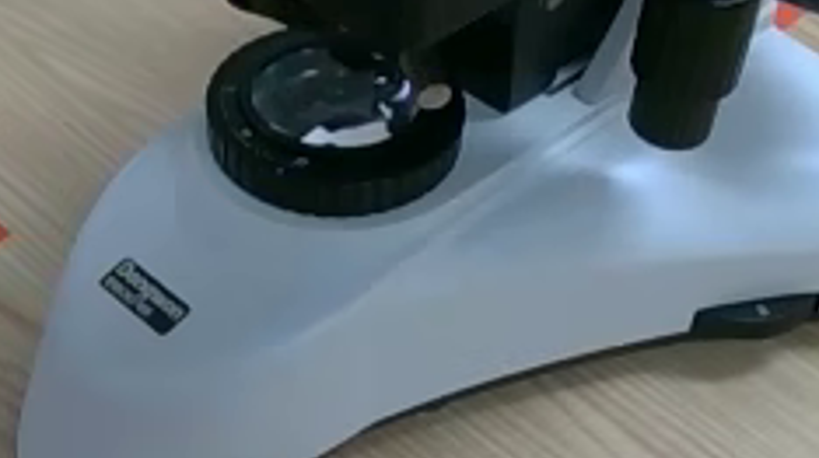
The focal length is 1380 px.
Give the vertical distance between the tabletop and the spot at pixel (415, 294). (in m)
0.059 m.
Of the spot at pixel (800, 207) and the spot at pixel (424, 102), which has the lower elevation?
The spot at pixel (800, 207).
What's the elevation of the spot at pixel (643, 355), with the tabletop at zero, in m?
0.000 m.
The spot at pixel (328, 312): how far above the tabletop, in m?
0.062 m.
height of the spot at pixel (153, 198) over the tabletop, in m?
0.063 m.
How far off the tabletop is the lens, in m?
0.305 m.
